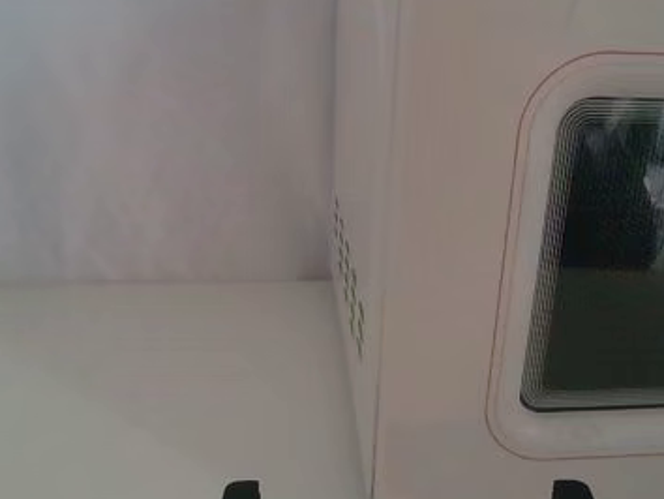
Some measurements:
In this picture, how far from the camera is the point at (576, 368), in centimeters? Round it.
29
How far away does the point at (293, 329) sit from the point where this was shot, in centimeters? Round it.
52
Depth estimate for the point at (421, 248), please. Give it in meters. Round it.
0.26
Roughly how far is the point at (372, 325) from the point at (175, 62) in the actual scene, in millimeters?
291
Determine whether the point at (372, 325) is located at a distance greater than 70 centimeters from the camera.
No
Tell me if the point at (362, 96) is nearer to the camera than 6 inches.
No
